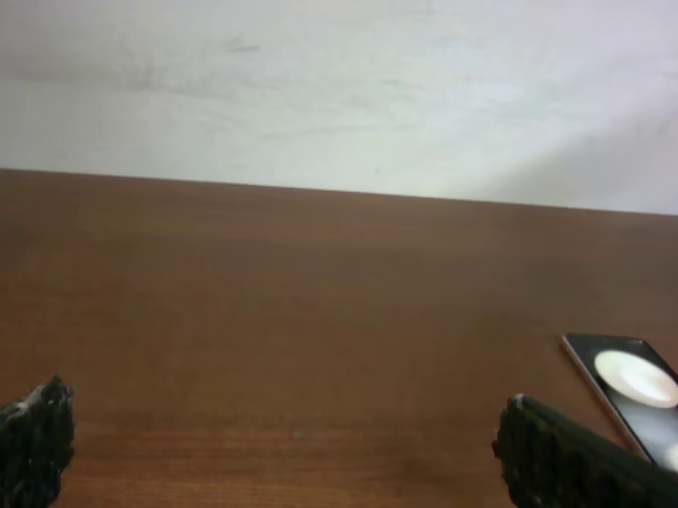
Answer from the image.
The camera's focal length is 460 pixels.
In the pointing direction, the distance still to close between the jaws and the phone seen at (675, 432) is 0.153 meters.
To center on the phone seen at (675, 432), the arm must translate right.
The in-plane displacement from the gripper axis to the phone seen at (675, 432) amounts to 0.259 meters to the right and 0.171 meters down.
